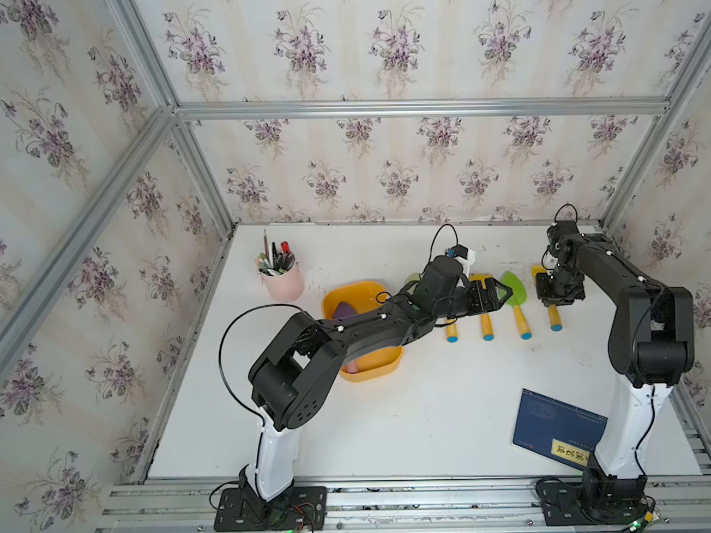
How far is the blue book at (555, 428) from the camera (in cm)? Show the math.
Opposite edges: (546, 454), (564, 401)
True size ~ 12.3 cm
Size in the image = sqrt((564 - 546)**2 + (454 - 401)**2) = 56 px
Focal length ~ 400 px
Depth = focal length * true size / size in the image = 400 * 12.3 / 56 = 87.9 cm
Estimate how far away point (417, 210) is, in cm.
123.5
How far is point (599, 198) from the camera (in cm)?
122.5
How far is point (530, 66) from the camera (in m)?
0.923
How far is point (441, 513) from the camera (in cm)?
75.1
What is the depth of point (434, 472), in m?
0.795
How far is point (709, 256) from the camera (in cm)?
89.7
